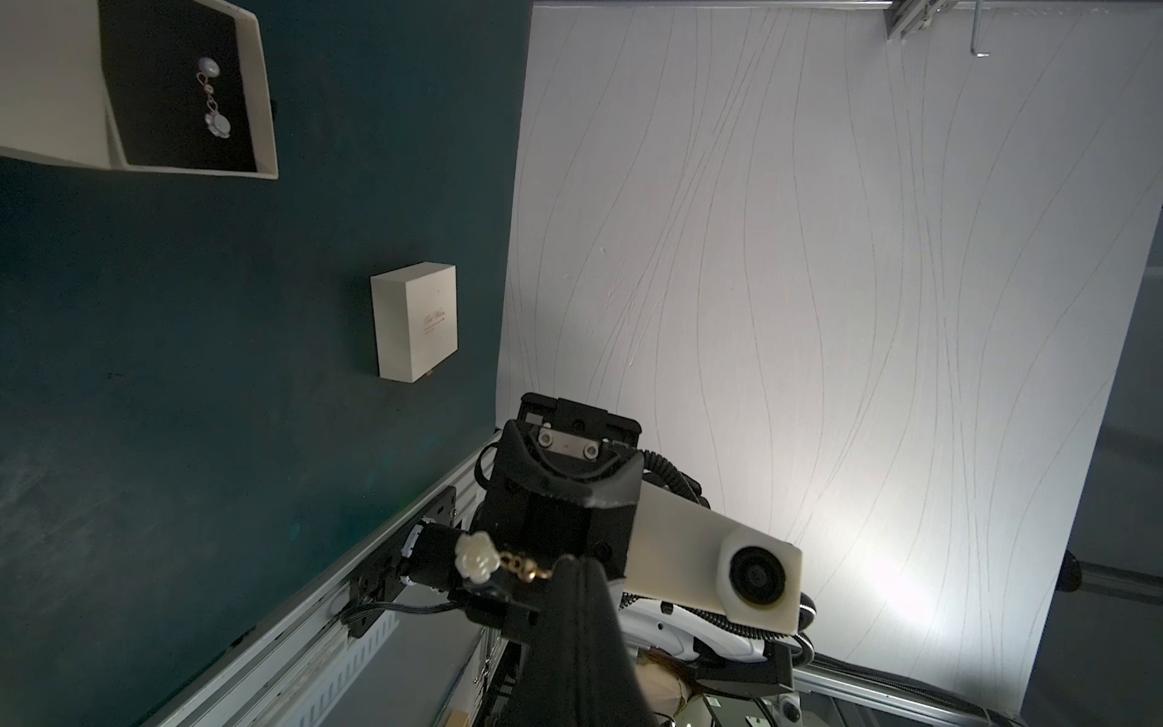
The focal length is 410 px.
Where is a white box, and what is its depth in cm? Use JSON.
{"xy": [414, 294], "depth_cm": 36.2}
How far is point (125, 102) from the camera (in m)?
0.16
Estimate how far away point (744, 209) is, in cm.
65.7
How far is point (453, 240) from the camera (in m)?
0.49
